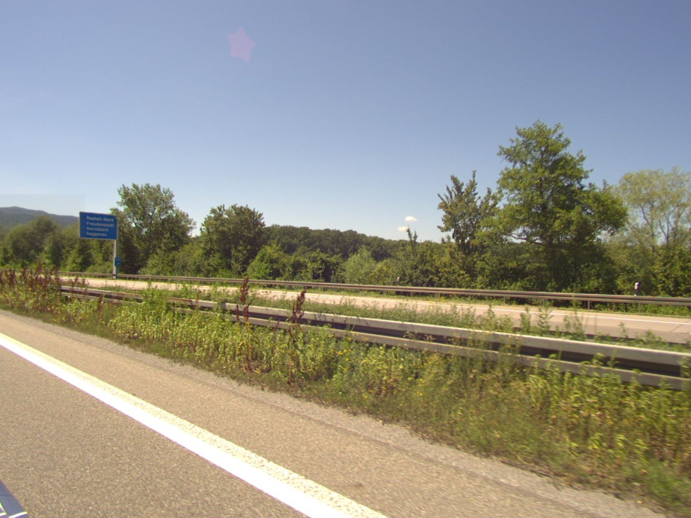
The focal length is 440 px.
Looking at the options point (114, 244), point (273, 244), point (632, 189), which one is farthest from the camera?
point (114, 244)

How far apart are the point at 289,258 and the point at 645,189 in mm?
28027

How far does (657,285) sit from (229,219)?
36.5 metres

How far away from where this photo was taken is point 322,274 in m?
37.8

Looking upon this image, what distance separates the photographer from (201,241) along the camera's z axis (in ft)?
162

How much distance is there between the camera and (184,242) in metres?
62.4

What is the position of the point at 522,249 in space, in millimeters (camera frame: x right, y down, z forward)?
(10095, -512, 25381)

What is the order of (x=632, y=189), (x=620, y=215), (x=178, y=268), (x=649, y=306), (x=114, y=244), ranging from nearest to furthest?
(x=649, y=306) < (x=620, y=215) < (x=632, y=189) < (x=178, y=268) < (x=114, y=244)

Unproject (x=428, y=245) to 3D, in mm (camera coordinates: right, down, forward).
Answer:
(5606, -879, 29949)

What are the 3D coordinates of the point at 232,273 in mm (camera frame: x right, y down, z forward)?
(-11858, 1539, 45462)

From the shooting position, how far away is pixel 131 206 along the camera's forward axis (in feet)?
203

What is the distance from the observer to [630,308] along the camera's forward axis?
859 inches

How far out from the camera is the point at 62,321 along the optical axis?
35.3 feet

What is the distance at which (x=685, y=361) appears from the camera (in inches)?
140

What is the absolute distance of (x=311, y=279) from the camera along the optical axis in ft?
123

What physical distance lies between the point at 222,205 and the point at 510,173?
31538mm

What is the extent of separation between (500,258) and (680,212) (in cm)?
932

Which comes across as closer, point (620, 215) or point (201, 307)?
point (201, 307)

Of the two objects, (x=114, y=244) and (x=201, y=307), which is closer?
(x=201, y=307)

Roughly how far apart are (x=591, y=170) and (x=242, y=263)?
32.0 metres

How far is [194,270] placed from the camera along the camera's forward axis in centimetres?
5099

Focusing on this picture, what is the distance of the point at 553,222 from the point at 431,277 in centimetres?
863

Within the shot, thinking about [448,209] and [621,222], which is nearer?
[621,222]
